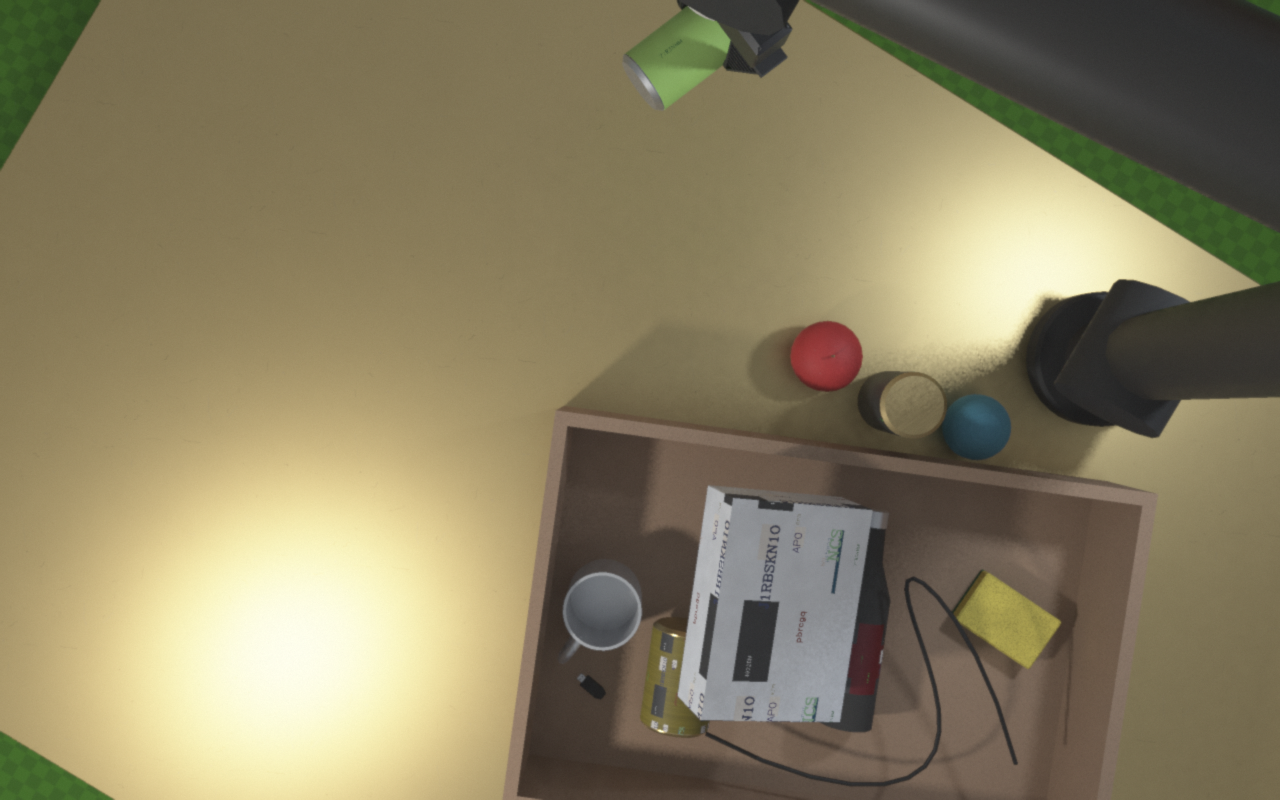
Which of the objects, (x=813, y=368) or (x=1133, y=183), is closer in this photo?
(x=813, y=368)

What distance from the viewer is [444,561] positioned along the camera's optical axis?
120.6cm

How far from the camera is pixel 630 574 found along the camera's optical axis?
3.858 feet

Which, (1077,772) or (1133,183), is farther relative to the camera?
(1133,183)

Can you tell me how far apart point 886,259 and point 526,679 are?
0.584 meters

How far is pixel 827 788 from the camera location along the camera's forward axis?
1.211m

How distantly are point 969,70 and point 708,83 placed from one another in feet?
2.191

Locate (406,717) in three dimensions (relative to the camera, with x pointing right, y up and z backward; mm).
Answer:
(-258, -351, -1211)

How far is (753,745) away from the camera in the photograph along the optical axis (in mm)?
1209

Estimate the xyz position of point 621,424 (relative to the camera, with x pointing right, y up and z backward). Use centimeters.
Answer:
(-1.8, -2.4, -108.0)

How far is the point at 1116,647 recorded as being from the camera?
109.6cm

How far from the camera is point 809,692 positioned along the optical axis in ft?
3.461

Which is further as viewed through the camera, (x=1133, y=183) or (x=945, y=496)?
(x=1133, y=183)

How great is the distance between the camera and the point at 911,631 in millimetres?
1205

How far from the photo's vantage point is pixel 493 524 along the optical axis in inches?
47.41

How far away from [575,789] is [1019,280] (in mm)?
719

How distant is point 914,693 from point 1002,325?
1.361 ft
